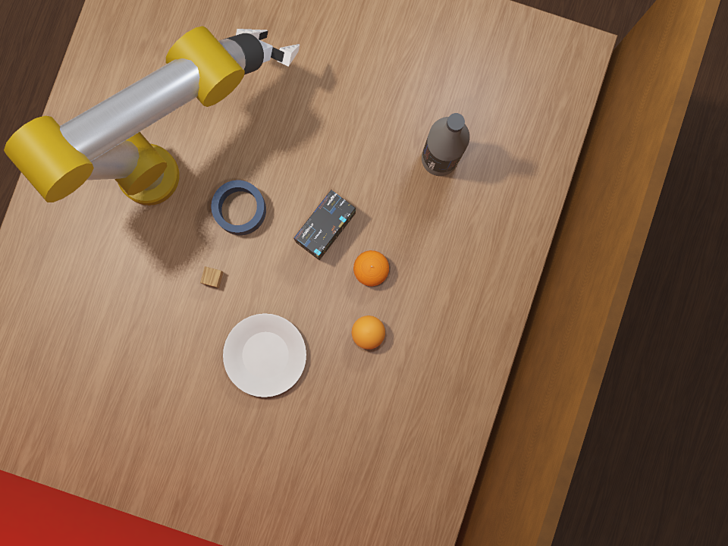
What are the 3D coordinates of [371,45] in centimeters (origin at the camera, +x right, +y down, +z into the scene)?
(1.6, -46.9, 194.0)

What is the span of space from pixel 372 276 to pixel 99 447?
2.093 feet

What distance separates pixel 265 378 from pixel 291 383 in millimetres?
58

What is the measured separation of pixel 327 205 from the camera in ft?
6.008

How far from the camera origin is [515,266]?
1904mm

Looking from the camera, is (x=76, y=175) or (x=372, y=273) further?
(x=372, y=273)

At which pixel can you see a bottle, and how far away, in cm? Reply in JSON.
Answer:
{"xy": [445, 145], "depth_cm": 170.3}

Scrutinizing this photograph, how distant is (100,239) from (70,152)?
47.3 centimetres

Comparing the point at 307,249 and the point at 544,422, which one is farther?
the point at 307,249

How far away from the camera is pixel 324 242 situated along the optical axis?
182.5 centimetres

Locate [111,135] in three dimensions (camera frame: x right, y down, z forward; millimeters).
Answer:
(-402, -219, 1496)

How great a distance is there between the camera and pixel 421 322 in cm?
189.2

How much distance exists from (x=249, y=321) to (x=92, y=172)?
0.464 meters

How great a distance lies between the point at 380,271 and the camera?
1838 millimetres

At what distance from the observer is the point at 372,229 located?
190.7cm

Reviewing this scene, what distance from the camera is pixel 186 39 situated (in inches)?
61.87

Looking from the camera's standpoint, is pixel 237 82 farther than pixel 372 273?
No

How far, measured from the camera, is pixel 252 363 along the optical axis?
187.7cm
